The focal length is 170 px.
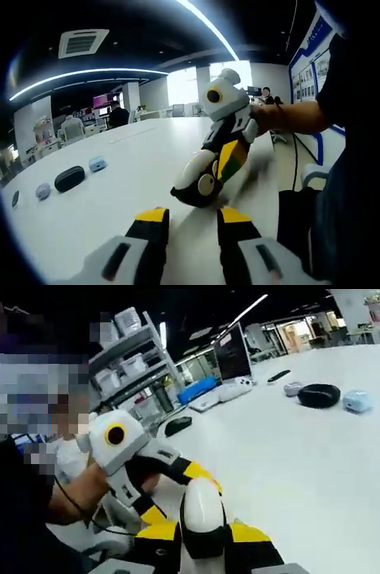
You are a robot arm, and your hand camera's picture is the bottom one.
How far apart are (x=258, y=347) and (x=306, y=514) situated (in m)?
6.178

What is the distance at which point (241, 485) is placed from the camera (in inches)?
7.22

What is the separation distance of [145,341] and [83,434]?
252.3 centimetres

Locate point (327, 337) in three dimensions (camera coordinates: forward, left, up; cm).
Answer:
(336.2, -403.1, 298.6)

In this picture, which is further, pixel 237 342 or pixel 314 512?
pixel 237 342

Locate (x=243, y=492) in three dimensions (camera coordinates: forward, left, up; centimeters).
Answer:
(17.3, -5.7, -6.6)

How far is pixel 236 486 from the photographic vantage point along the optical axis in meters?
0.187

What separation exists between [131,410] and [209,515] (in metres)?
2.309

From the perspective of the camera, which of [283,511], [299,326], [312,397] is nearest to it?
[283,511]

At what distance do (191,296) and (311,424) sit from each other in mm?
3870

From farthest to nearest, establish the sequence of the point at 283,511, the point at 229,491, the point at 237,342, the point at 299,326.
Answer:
1. the point at 299,326
2. the point at 237,342
3. the point at 229,491
4. the point at 283,511

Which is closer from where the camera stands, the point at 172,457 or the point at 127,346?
the point at 172,457

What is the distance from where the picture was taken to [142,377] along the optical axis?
2139 mm

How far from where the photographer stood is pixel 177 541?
8.6 centimetres

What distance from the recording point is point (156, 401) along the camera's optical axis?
223.8cm

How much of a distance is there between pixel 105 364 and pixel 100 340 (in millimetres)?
420

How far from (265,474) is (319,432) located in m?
0.100

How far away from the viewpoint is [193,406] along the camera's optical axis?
0.735 meters

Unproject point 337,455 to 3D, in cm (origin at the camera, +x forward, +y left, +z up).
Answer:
(13.2, -15.5, -2.3)

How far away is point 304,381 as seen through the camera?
384 mm

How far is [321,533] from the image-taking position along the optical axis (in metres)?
0.081

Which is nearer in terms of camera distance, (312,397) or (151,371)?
(312,397)

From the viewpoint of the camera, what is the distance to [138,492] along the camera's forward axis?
0.591 feet
